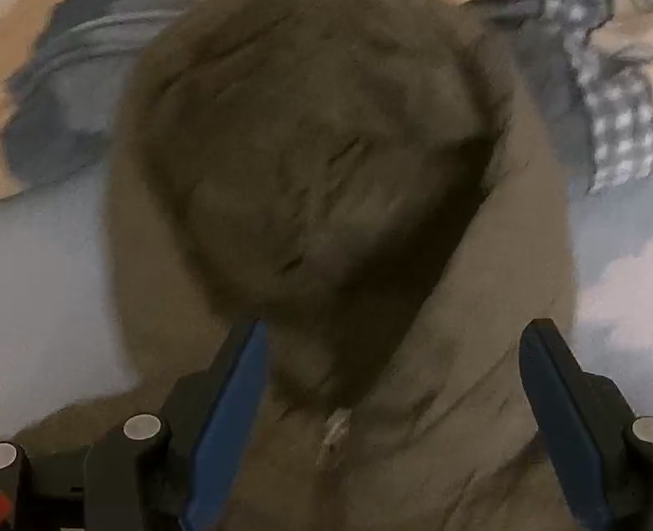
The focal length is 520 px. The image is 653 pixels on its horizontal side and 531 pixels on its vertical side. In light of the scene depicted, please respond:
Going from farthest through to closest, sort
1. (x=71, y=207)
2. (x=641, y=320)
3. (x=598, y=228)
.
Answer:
(x=71, y=207), (x=598, y=228), (x=641, y=320)

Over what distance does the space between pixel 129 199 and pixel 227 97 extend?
0.261ft

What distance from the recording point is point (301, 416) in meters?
0.312

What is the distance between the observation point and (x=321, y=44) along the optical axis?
0.248 m

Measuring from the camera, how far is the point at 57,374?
1.293ft

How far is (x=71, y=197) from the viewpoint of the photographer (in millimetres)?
502

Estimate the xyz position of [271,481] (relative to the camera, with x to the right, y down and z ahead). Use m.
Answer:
(-0.036, 0.130, 0.293)

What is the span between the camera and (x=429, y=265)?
286 millimetres

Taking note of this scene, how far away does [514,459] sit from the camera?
0.274 m

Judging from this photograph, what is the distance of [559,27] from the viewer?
356 millimetres

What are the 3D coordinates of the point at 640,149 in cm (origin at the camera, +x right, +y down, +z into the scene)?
(23.6, -8.2, 33.1)

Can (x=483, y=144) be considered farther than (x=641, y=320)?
No

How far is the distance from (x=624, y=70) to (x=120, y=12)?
0.463 meters

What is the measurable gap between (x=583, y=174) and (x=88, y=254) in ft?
1.432

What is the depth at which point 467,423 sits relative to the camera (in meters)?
0.251

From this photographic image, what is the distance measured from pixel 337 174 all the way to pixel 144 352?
157mm

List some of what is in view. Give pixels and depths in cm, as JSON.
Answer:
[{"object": "hood", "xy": [310, 133], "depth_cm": 28.0}]

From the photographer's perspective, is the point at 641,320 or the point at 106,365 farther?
the point at 106,365
